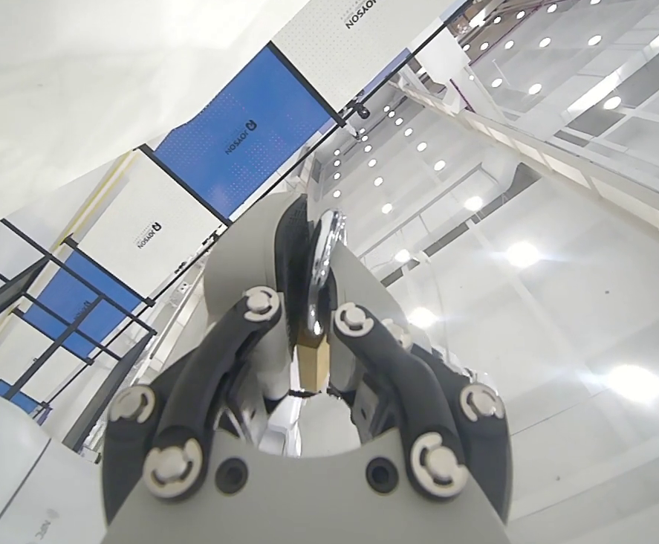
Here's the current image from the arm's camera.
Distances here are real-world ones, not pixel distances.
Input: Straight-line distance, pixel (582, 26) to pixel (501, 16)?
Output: 1.87 metres.
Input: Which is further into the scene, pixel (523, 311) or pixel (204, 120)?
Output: Pixel (523, 311).
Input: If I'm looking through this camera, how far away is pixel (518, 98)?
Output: 7.12 metres.
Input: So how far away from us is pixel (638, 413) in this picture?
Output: 5.68 metres.
